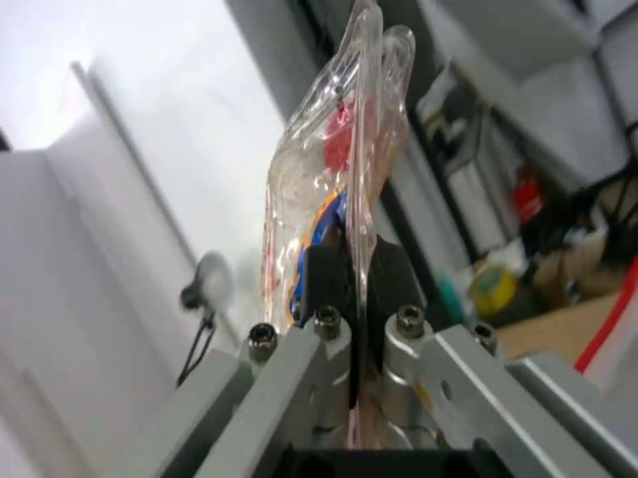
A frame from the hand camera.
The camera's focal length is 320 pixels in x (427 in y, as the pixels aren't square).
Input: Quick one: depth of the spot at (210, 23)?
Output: Around 0.81 m.
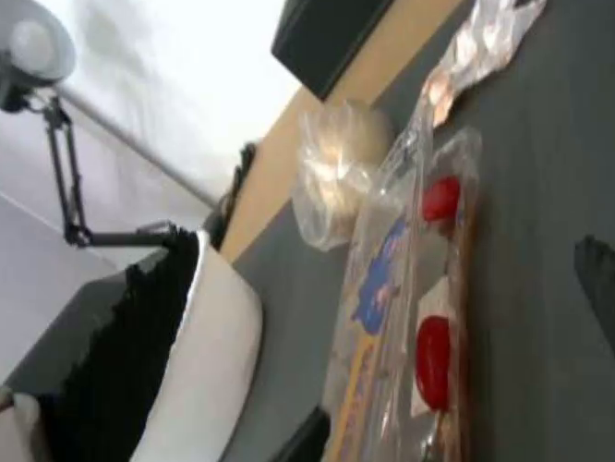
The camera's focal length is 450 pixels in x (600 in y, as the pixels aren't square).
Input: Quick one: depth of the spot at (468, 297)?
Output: Around 0.26 m.
